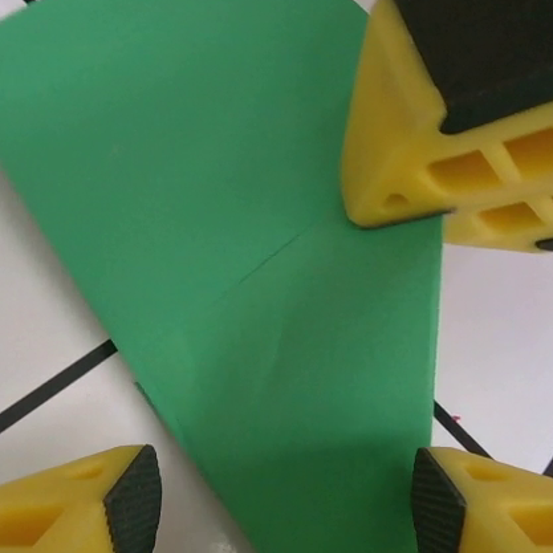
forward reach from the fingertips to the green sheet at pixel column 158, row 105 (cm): 6.8
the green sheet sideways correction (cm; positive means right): -3.2
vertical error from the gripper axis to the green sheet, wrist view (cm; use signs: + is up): +5.3
